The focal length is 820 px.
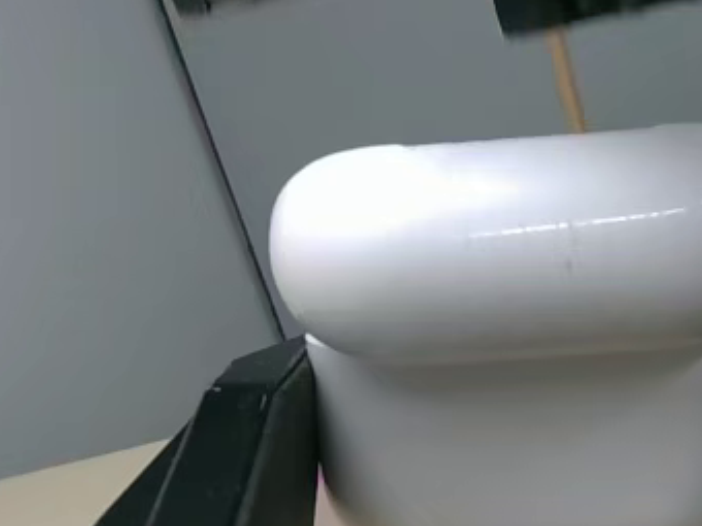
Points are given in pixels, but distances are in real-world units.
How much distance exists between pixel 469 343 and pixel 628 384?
0.019 meters

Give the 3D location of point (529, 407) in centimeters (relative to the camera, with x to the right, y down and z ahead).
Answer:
(1.9, 1.5, 8.3)

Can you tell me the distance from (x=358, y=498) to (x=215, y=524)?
0.030 meters

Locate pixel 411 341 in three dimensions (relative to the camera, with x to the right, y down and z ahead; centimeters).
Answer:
(0.6, 0.7, 7.6)

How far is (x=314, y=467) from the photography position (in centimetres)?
9.3

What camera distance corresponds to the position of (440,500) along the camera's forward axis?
8.7cm

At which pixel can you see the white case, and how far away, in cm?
(535,370), 8.2 cm

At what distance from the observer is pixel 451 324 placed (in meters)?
0.074

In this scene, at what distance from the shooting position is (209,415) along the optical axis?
0.079 m

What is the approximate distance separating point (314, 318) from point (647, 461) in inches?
1.51

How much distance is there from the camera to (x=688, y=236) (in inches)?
2.72

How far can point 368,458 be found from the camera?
0.289 ft

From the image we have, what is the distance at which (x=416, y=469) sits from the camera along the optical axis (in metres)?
0.087

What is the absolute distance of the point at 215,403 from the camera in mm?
81

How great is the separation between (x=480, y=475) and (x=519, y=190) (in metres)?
0.032
